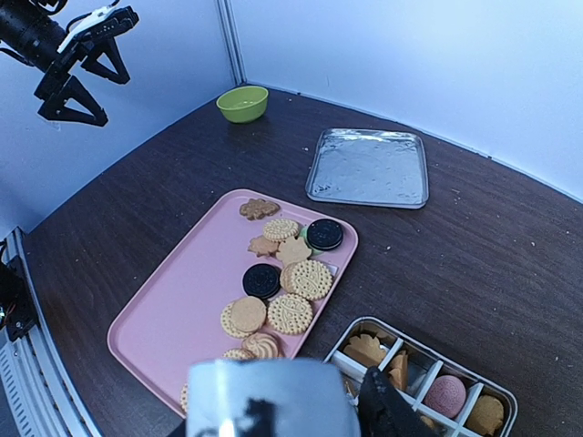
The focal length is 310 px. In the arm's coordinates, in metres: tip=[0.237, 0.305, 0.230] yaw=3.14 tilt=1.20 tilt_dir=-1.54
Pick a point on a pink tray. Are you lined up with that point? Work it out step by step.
Pink tray: at (167, 330)
Spot straight below the gripper: (325, 432)
Gap right in the picture ≈ -0.183 m
Gap up in the picture ≈ 0.114 m
Picture right, in the arm's axes = (cos(yaw), sin(yaw)) = (cos(3.14), sin(3.14)) = (-1.000, 0.002)
Picture up, in the arm's axes = (-sin(yaw), cos(yaw)) = (-0.002, -1.000)
Move = gap right × picture right + gap up × picture up = -0.183 × (-1.000, 0.002) + 0.114 × (-0.002, -1.000) = (0.183, -0.114) m
Goal = tip + move = (0.237, 0.305) + (0.183, -0.114) = (0.420, 0.191) m
Distance to move = √(0.183² + (-0.114)²) = 0.216 m
Lined up (within 0.02 m)? 0.216 ≥ 0.02, so no
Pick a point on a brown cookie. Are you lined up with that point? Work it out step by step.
Brown cookie: at (258, 208)
Spot straight below the gripper: (325, 432)
Gap right in the picture ≈ -0.076 m
Gap up in the picture ≈ 0.293 m
Picture right, in the arm's axes = (cos(yaw), sin(yaw)) = (cos(3.14), sin(3.14)) = (-1.000, 0.002)
Picture up, in the arm's axes = (-sin(yaw), cos(yaw)) = (-0.002, -1.000)
Move = gap right × picture right + gap up × picture up = -0.076 × (-1.000, 0.002) + 0.293 × (-0.002, -1.000) = (0.075, -0.293) m
Goal = tip + move = (0.237, 0.305) + (0.075, -0.293) = (0.312, 0.012) m
Distance to move = √(0.075² + (-0.293)²) = 0.302 m
Lined up (within 0.02 m)? 0.302 ≥ 0.02, so no
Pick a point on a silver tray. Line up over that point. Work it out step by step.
Silver tray: at (361, 167)
Spot straight below the gripper: (325, 432)
Gap right in the picture ≈ 0.084 m
Gap up in the picture ≈ 0.379 m
Picture right, in the arm's axes = (cos(yaw), sin(yaw)) = (cos(3.14), sin(3.14)) = (-1.000, 0.002)
Picture up, in the arm's axes = (-sin(yaw), cos(yaw)) = (-0.002, -1.000)
Move = gap right × picture right + gap up × picture up = 0.084 × (-1.000, 0.002) + 0.379 × (-0.002, -1.000) = (-0.085, -0.379) m
Goal = tip + move = (0.237, 0.305) + (-0.085, -0.379) = (0.152, -0.074) m
Distance to move = √((-0.085)² + (-0.379)²) = 0.388 m
Lined up before the move (within 0.02 m)? 0.388 ≥ 0.02, so no
